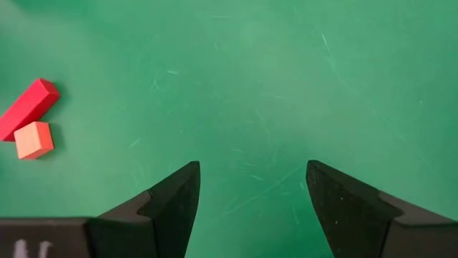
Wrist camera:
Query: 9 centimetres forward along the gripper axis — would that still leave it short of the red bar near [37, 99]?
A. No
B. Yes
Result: B
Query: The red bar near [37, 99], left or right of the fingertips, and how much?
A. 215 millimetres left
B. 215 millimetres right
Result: A
